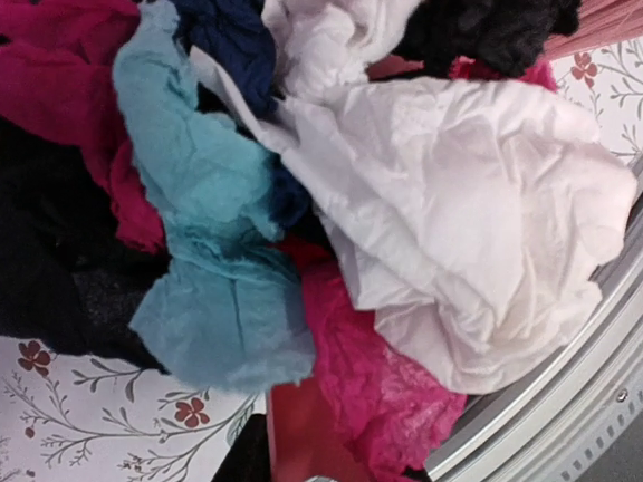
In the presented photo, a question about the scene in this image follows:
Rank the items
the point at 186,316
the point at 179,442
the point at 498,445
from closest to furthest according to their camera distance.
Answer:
the point at 186,316 → the point at 179,442 → the point at 498,445

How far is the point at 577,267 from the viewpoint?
0.056 metres

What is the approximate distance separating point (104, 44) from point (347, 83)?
1.98 inches

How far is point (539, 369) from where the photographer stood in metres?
0.169

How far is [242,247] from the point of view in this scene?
0.072 m

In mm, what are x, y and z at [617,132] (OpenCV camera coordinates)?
(149, -54, 146)

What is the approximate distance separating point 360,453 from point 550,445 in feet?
0.653

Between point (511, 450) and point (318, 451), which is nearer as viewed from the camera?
point (318, 451)

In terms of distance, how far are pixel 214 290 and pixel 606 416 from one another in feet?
0.860

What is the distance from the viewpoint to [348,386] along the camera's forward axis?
6.3 centimetres

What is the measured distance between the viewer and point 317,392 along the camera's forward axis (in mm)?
71

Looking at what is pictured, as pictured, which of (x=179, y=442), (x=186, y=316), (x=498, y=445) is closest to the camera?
(x=186, y=316)

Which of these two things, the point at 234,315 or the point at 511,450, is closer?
the point at 234,315

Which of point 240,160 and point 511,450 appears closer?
point 240,160

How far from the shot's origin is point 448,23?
0.061 meters

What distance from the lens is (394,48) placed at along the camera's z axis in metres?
0.069

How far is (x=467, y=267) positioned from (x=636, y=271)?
0.191m

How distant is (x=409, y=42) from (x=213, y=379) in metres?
0.073

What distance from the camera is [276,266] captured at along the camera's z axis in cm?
7.2

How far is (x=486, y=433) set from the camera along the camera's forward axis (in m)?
0.170

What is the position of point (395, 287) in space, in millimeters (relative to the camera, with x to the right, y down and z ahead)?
(12, 8, 61)

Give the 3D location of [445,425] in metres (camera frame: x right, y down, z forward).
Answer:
(0.023, 0.035, 0.063)

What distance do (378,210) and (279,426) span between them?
0.047 metres
